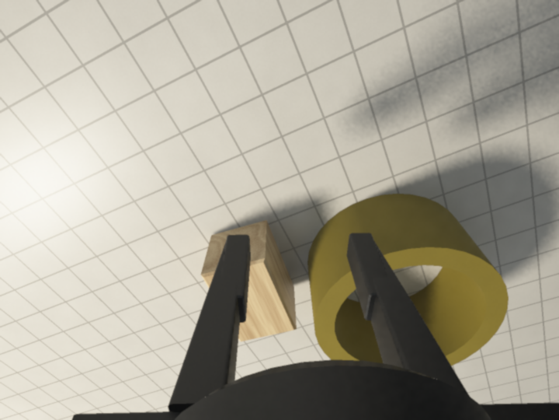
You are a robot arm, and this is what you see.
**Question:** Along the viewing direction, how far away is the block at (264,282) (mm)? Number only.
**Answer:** 180

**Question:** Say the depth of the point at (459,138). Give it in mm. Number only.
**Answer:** 178

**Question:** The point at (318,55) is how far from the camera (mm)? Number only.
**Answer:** 157

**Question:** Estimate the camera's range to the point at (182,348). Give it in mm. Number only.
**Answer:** 265

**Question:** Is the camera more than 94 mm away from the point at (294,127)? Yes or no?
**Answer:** Yes.

